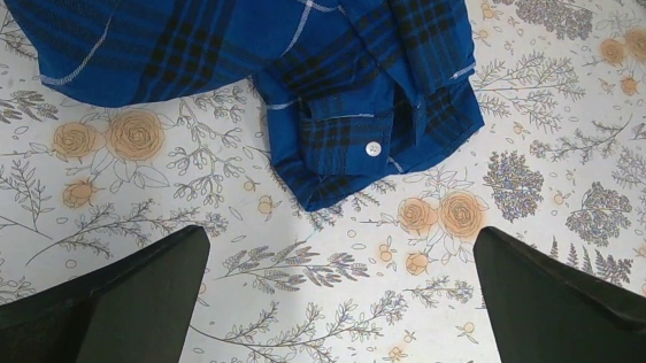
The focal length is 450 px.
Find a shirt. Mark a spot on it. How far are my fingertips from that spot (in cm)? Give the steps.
Where the fingertips would meet: at (339, 237), depth ≈ 14.9 cm
Shirt: at (145, 0), depth ≈ 21.4 cm
Ahead = object depth - fingertip depth = 21.4 - 14.9 = 6.5 cm
Right of the fingertips ≈ -9.5 cm
Down from the fingertips ≈ -10.6 cm
Total distance = √(ahead² + right² + down²) = √(6.5² + (-9.5)² + (-10.6)²) = 15.6 cm
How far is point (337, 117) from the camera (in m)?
0.317
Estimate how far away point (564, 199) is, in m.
0.400
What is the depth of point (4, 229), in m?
0.292
